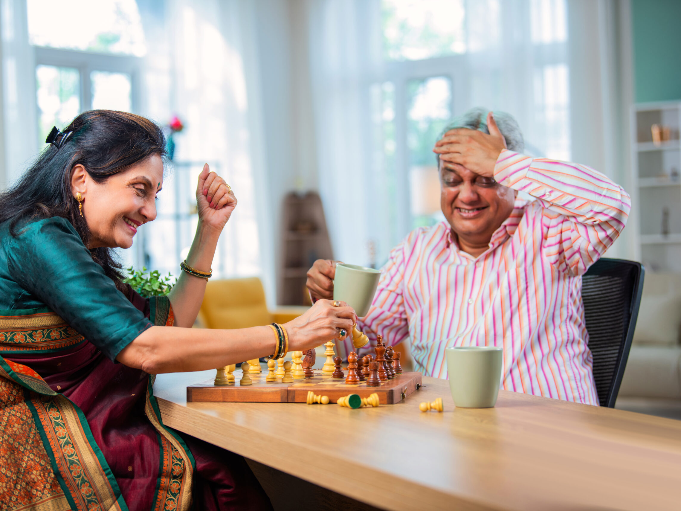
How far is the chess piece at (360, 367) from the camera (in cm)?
258.6
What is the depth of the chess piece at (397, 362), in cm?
273.2
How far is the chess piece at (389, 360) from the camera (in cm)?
264.7
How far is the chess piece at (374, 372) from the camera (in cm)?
247.8
